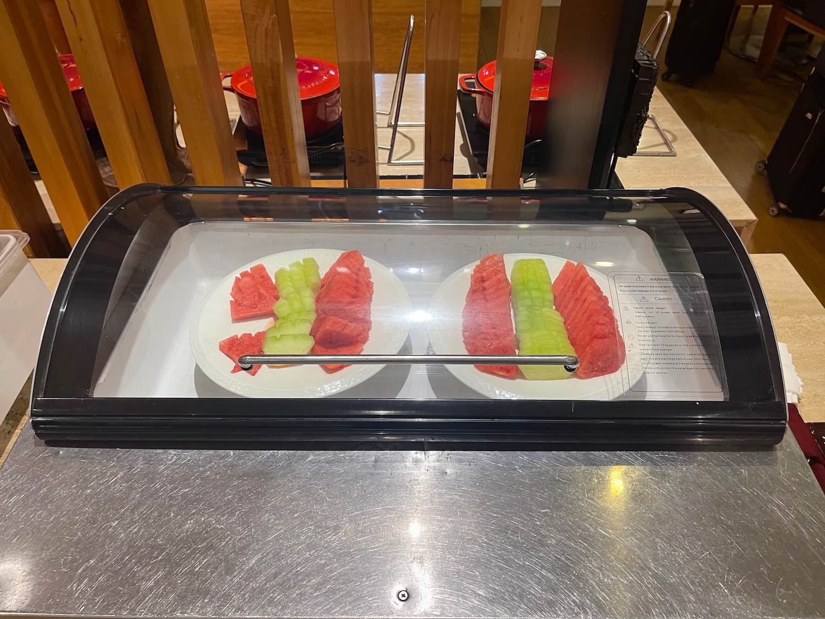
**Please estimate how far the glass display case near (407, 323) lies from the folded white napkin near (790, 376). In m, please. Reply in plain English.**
The distance separating the glass display case near (407, 323) and the folded white napkin near (790, 376) is roughly 0.582 m.

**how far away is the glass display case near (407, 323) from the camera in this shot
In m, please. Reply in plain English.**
The glass display case near (407, 323) sits 0.907 m from the camera.

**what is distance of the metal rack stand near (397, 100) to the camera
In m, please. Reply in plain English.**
The metal rack stand near (397, 100) lies at roughly 1.439 m from the camera.

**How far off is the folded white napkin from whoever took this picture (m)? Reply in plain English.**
In this image, the depth of the folded white napkin is roughly 1.014 m.

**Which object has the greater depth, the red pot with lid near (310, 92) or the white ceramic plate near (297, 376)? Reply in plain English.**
Comparing how far the red pot with lid near (310, 92) and the white ceramic plate near (297, 376) are from the camera, the farther is the red pot with lid.

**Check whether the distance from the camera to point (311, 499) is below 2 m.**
Yes.

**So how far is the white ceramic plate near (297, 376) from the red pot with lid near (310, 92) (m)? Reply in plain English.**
From the white ceramic plate near (297, 376) to the red pot with lid near (310, 92) it is 0.806 m.

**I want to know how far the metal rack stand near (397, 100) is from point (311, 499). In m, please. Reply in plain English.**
In the real scene, the metal rack stand near (397, 100) and point (311, 499) are separated by 0.920 m, point to point.

